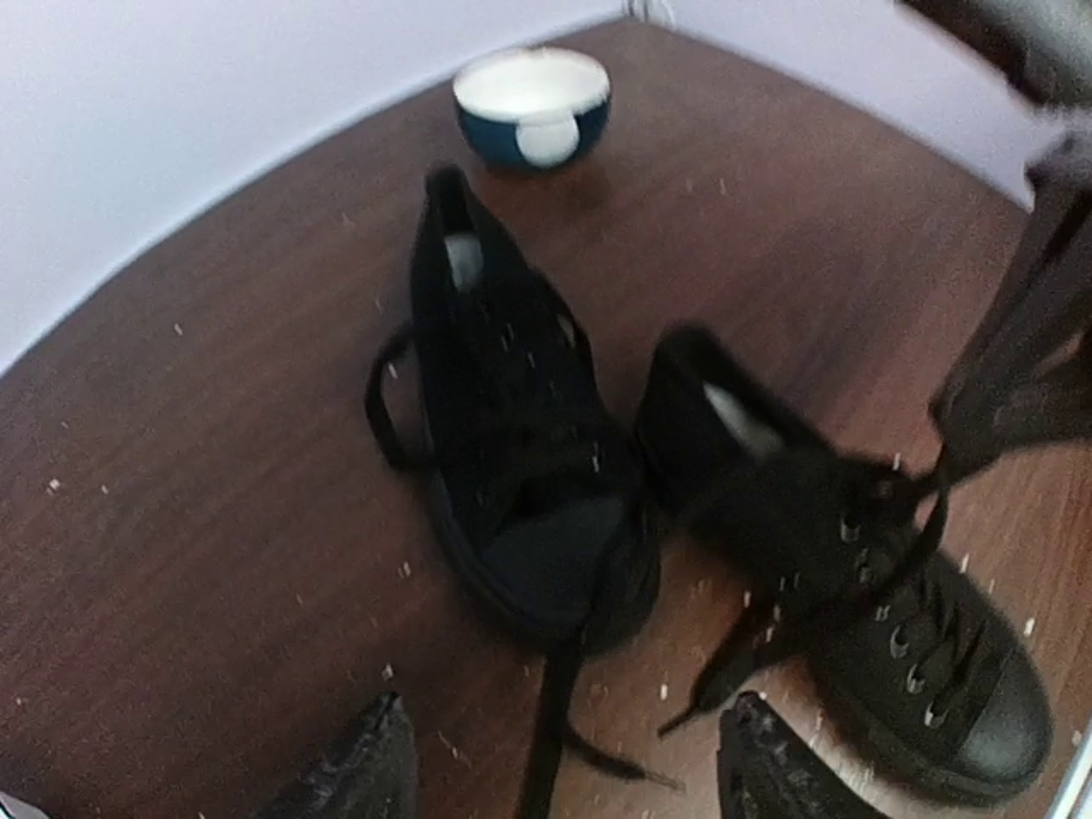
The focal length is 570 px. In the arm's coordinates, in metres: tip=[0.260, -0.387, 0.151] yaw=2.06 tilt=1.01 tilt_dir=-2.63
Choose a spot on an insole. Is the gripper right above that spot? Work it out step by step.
Insole: at (748, 430)
Going straight down, the gripper lands at: (576, 745)
Error right in the picture ≈ 0.068 m
Error up in the picture ≈ 0.110 m
Picture right, in the arm's axes = (cos(yaw), sin(yaw)) = (cos(2.06), sin(2.06)) = (-0.470, 0.883)
Picture up, in the arm's axes = (-sin(yaw), cos(yaw)) = (-0.883, -0.470)
Move = error right × picture right + error up × picture up = 0.068 × (-0.470, 0.883) + 0.110 × (-0.883, -0.470) = (-0.129, 0.008) m
Goal = tip + move = (0.260, -0.387) + (-0.129, 0.008) = (0.131, -0.379) m
Length of the move = √((-0.129)² + 0.008²) = 0.129 m
Lined up (within 0.02 m)? 0.129 ≥ 0.02, so no
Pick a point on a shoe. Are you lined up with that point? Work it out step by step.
Shoe: at (927, 678)
Going straight down, the gripper lands at: (576, 745)
Error right in the picture ≈ 0.131 m
Error up in the picture ≈ 0.010 m
Picture right, in the arm's axes = (cos(yaw), sin(yaw)) = (cos(2.06), sin(2.06)) = (-0.470, 0.883)
Picture up, in the arm's axes = (-sin(yaw), cos(yaw)) = (-0.883, -0.470)
Move = error right × picture right + error up × picture up = 0.131 × (-0.470, 0.883) + 0.010 × (-0.883, -0.470) = (-0.070, 0.111) m
Goal = tip + move = (0.260, -0.387) + (-0.070, 0.111) = (0.190, -0.276) m
Length of the move = √((-0.070)² + 0.111²) = 0.131 m
Lined up (within 0.02 m)? 0.131 ≥ 0.02, so no
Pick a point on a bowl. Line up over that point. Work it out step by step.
Bowl: at (533, 103)
Going straight down, the gripper lands at: (576, 745)
Error right in the picture ≈ -0.028 m
Error up in the picture ≈ 0.391 m
Picture right, in the arm's axes = (cos(yaw), sin(yaw)) = (cos(2.06), sin(2.06)) = (-0.470, 0.883)
Picture up, in the arm's axes = (-sin(yaw), cos(yaw)) = (-0.883, -0.470)
Move = error right × picture right + error up × picture up = -0.028 × (-0.470, 0.883) + 0.391 × (-0.883, -0.470) = (-0.332, -0.208) m
Goal = tip + move = (0.260, -0.387) + (-0.332, -0.208) = (-0.072, -0.595) m
Length of the move = √((-0.332)² + (-0.208)²) = 0.392 m
Lined up before moving (within 0.02 m)? 0.392 ≥ 0.02, so no
